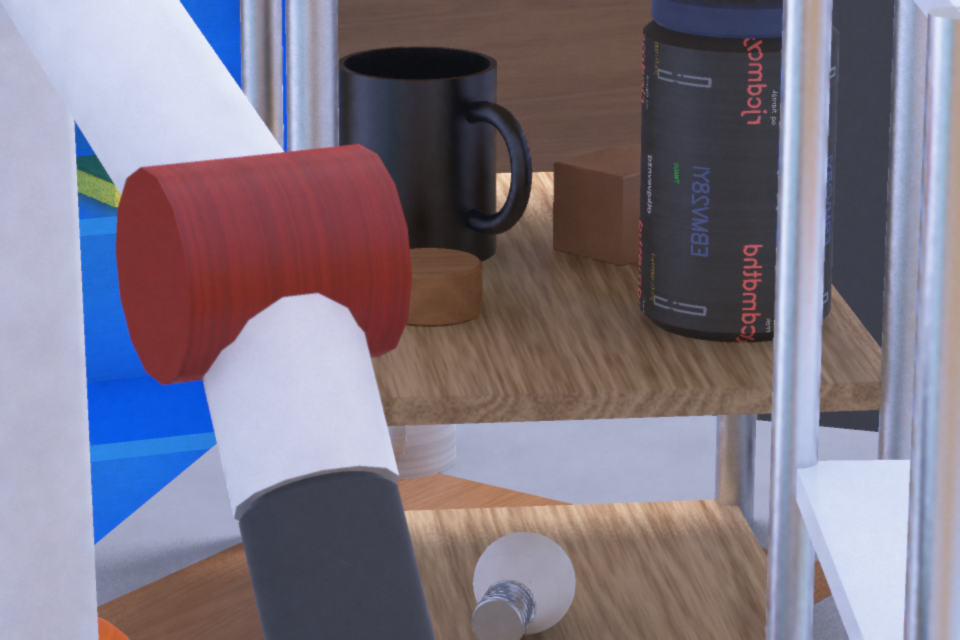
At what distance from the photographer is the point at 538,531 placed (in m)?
1.867

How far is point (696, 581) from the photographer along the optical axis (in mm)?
1797

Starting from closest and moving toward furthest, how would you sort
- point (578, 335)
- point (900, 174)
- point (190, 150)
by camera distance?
1. point (190, 150)
2. point (900, 174)
3. point (578, 335)

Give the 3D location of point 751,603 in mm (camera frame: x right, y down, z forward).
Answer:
(134, 140, 1768)

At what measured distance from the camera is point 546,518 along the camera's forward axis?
74.25 inches

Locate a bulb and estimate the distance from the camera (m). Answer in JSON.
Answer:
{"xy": [521, 587], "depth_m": 1.689}

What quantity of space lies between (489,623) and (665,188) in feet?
0.799

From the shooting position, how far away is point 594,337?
157.1 cm

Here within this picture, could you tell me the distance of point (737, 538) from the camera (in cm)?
185.8

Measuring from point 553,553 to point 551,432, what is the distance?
0.356 meters

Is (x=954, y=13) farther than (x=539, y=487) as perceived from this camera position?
No

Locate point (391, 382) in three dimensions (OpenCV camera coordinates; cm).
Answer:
(-3.7, 2.6, 150.7)

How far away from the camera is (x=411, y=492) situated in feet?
6.440

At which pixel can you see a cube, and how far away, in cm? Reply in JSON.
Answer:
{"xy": [598, 205], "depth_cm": 168.2}

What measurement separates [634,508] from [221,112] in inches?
35.70

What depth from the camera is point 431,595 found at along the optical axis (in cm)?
177.7

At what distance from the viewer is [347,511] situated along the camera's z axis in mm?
957

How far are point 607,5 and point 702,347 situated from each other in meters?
2.925

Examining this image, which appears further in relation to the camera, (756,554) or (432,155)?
(756,554)
